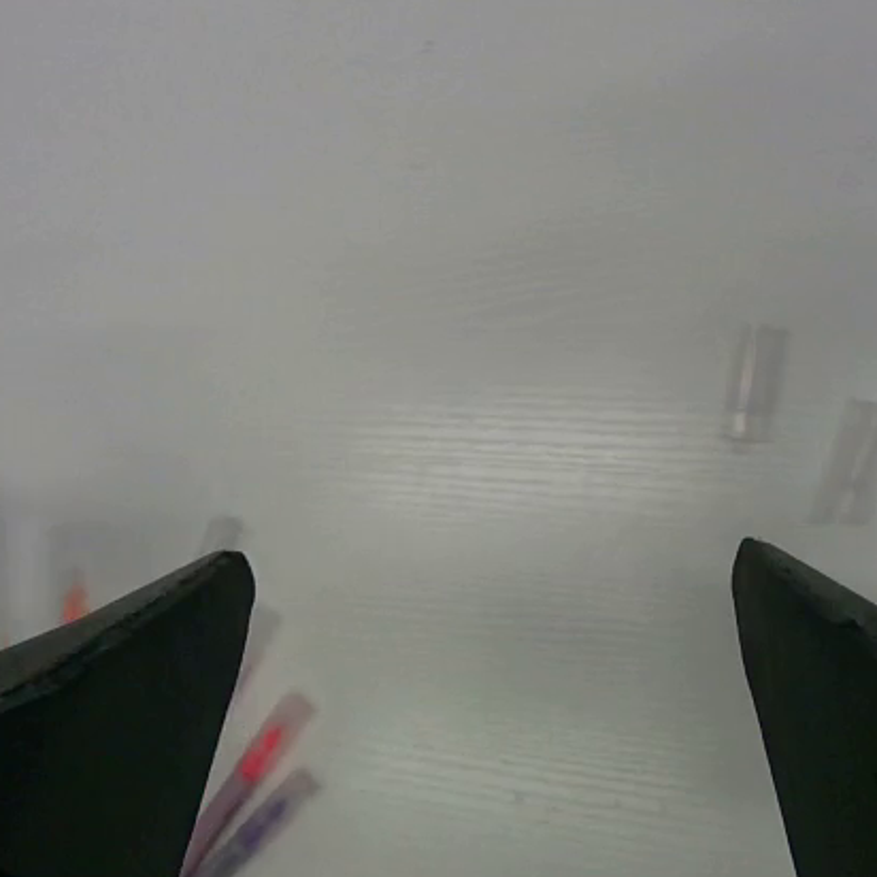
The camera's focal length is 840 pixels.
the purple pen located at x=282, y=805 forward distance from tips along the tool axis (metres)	0.030
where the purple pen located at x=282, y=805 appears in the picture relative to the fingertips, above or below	below
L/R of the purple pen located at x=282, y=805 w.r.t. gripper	left
